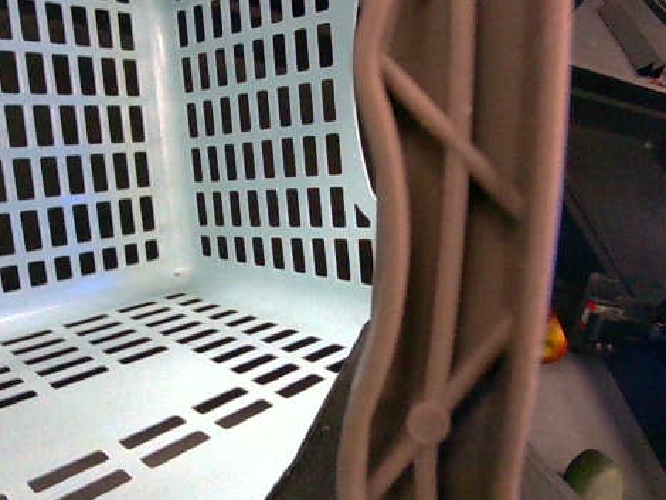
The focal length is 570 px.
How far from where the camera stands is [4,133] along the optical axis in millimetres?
280

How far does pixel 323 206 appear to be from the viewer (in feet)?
0.96

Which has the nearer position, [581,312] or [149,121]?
[149,121]

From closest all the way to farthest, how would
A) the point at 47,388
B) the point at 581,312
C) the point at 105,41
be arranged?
the point at 47,388 < the point at 105,41 < the point at 581,312

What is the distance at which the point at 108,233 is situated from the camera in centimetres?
32.0

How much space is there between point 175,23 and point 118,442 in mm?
231

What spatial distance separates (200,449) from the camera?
203 mm

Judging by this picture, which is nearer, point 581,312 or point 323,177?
point 323,177

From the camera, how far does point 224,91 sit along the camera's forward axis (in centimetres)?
31.3

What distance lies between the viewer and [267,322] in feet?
0.97

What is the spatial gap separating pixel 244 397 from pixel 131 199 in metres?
0.15

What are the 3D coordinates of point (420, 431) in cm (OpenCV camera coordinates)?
(1.0, 2.1, 6.6)

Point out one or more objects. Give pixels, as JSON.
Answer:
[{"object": "green fruit", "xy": [593, 480]}]

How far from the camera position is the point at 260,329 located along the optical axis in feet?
0.94

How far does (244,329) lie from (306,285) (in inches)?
1.68

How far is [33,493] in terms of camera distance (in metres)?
0.18

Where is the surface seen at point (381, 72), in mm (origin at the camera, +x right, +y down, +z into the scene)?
(6, -21, 68)

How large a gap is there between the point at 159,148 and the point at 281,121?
3.28 inches
